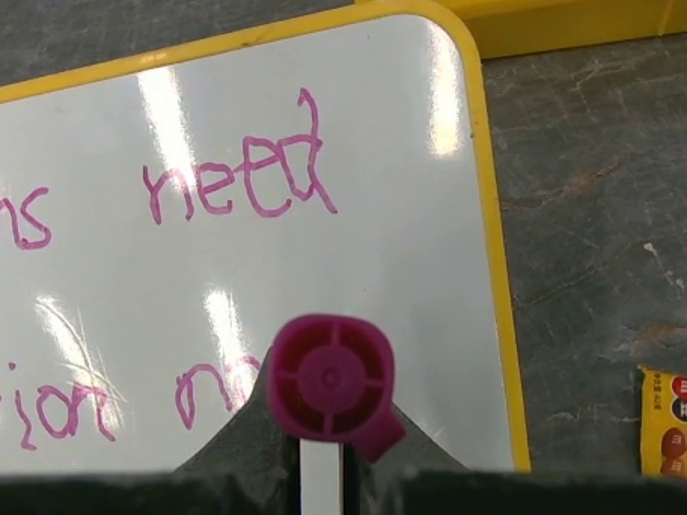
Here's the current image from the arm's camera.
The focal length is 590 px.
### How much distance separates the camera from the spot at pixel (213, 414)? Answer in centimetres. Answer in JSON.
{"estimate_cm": 22.1}

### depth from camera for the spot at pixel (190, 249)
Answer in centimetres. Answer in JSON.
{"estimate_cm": 21.6}

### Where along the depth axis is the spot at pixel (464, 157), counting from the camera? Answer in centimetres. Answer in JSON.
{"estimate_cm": 19.8}

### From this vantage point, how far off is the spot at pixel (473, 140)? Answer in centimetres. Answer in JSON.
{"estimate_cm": 19.7}

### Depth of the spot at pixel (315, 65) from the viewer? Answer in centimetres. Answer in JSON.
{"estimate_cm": 20.2}

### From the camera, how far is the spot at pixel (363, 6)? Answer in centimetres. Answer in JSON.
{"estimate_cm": 19.7}

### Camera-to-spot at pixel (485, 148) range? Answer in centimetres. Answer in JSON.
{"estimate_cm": 19.7}

